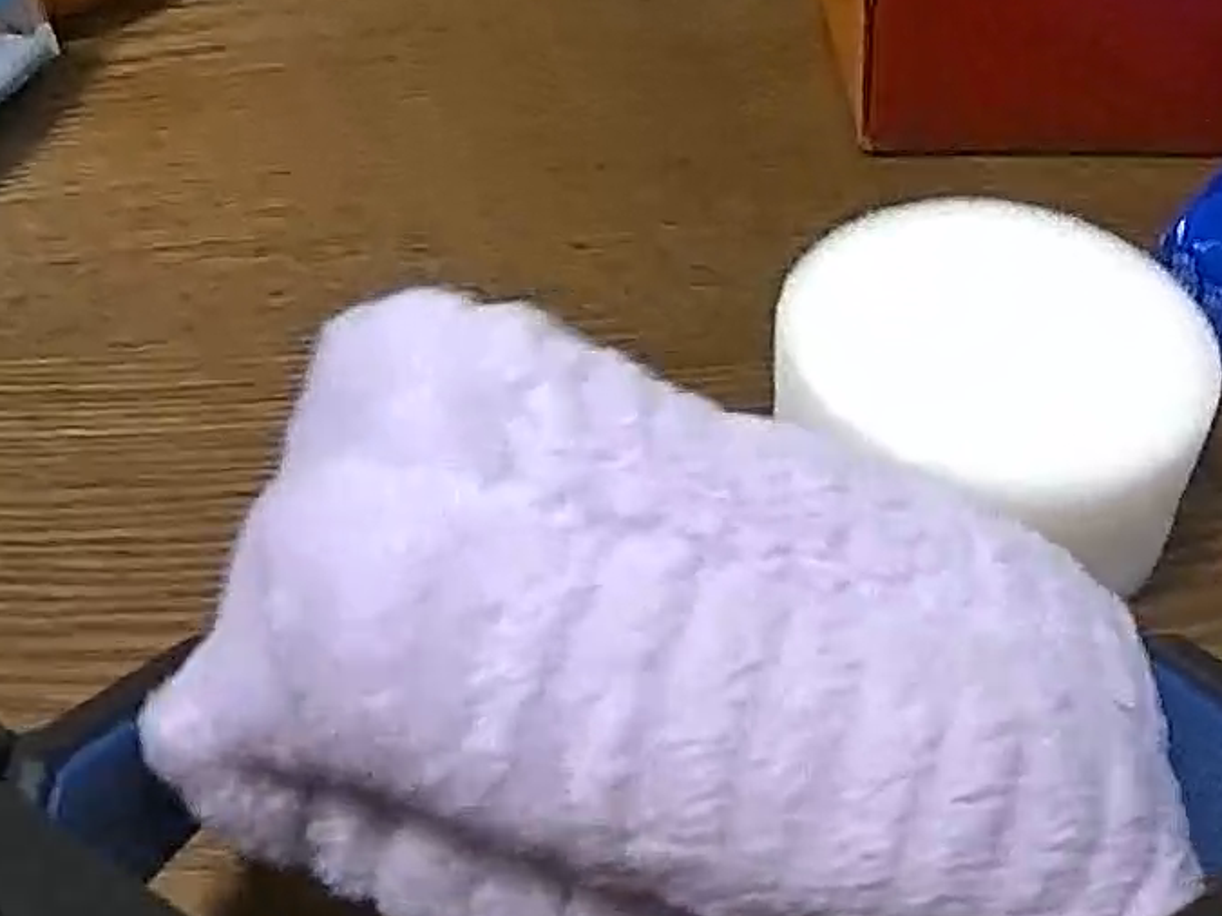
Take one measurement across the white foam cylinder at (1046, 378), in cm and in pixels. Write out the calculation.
Physical size ≈ 5.9 cm
Opposite edges: (804, 254), (1197, 455)
Size in the image = √((1197 - 804)² + (455 - 254)²) = 441 px
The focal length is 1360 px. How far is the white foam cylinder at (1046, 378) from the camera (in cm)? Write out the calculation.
Distance from the camera = focal length × physical size / size in the image = 1360 × 5.9 / 441 = 18.2 cm
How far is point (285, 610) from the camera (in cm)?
10.4
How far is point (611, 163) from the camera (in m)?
0.260
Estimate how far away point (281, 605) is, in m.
0.105
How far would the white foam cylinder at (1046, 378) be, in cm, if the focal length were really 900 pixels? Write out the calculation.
Distance from the camera = focal length × physical size / size in the image = 900 × 5.9 / 441 = 12.0 cm
